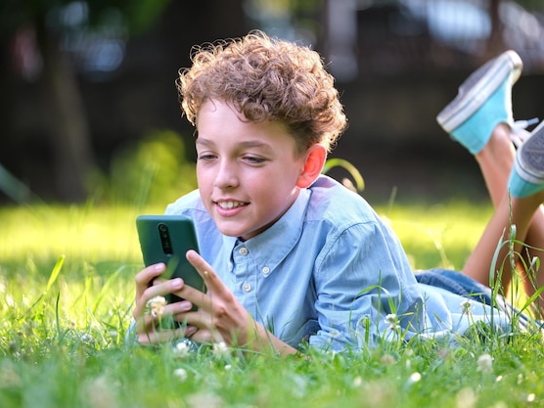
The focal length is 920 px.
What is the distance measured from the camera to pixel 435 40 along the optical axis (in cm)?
1234

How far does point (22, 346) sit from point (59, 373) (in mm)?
547

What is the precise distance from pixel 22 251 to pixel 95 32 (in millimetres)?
3960

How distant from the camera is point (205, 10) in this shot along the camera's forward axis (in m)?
12.2

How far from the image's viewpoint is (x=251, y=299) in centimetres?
284

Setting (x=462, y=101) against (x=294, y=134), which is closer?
(x=294, y=134)

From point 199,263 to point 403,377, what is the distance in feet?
2.03

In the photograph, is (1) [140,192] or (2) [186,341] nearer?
(2) [186,341]

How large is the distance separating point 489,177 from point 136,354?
2082 millimetres

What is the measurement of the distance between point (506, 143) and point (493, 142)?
0.05 meters

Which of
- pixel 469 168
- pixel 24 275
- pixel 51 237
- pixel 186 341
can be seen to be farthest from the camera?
pixel 469 168

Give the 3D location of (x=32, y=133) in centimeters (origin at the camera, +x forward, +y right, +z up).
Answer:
(1349, -352, 104)

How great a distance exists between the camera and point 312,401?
6.25 ft

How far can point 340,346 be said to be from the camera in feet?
8.53

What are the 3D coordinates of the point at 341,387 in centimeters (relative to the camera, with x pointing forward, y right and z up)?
(207, 16, -42)

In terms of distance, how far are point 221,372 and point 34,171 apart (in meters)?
11.1

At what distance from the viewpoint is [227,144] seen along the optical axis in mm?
2630

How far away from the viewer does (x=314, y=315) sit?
284 cm

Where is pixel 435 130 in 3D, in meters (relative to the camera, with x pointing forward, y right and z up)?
(11.84, 2.11, 0.95)

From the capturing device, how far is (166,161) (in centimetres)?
897

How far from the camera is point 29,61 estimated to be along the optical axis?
14616 millimetres

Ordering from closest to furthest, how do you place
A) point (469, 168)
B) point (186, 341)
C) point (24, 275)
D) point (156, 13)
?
point (186, 341) → point (24, 275) → point (156, 13) → point (469, 168)

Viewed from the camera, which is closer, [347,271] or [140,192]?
[347,271]
